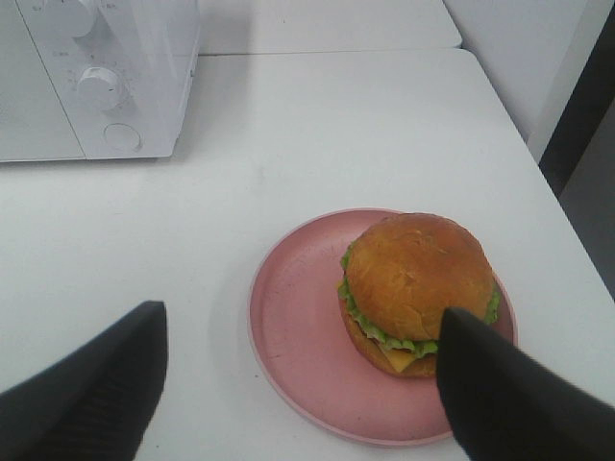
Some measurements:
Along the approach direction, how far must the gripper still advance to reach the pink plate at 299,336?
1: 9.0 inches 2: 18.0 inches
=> 1
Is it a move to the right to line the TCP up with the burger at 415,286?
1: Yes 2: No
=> 1
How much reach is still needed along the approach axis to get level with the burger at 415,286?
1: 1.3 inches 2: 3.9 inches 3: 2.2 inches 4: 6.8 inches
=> 4
